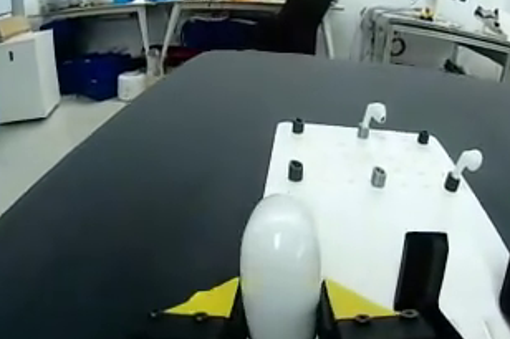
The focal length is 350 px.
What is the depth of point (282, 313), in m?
0.094
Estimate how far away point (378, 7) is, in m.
2.673
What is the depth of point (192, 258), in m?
0.184
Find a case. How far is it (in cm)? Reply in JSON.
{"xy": [280, 267], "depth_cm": 9.4}
